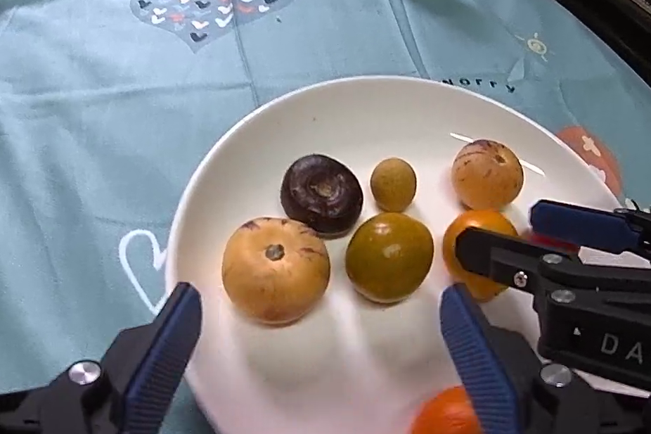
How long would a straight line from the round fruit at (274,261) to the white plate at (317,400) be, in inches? 2.4in.
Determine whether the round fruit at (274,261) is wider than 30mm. Yes.
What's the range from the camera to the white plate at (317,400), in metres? 0.162m.
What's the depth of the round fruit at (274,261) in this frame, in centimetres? 16.9cm.
